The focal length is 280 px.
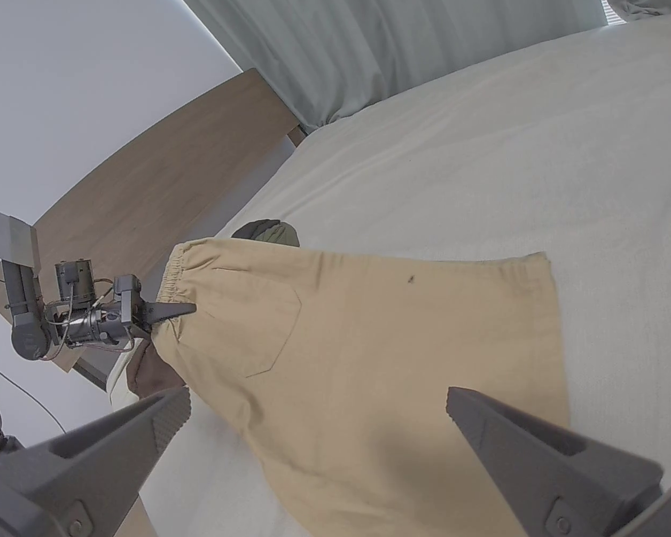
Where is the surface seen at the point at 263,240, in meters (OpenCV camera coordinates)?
(-0.154, -0.060, 0.575)

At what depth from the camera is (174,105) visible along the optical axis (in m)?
0.962

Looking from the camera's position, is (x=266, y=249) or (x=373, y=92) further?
(x=373, y=92)

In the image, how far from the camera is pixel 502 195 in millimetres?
323

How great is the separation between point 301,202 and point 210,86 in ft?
3.087

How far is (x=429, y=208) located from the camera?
39.5cm

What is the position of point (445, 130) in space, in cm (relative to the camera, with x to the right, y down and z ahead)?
(24.6, -30.0, 54.8)

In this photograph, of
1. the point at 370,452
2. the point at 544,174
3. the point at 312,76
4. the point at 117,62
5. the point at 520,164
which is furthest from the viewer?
the point at 312,76

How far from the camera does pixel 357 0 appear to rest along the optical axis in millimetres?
816

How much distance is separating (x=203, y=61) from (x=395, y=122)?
1038 mm

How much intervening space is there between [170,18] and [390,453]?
175.1 cm

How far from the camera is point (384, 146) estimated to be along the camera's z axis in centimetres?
67.7

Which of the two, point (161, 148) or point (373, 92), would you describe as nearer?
point (161, 148)

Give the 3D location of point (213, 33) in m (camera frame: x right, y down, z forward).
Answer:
(-0.610, -1.196, 1.050)

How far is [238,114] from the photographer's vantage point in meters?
1.121

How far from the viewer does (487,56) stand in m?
0.811

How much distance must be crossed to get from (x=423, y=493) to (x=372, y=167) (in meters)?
0.604

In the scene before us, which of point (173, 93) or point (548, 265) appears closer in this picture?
point (548, 265)

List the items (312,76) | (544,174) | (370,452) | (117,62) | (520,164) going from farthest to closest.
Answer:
(312,76) → (117,62) → (520,164) → (544,174) → (370,452)

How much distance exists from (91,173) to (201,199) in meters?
0.420

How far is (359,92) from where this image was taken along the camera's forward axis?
1128mm

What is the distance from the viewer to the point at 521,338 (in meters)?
0.202

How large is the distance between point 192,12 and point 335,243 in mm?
1559
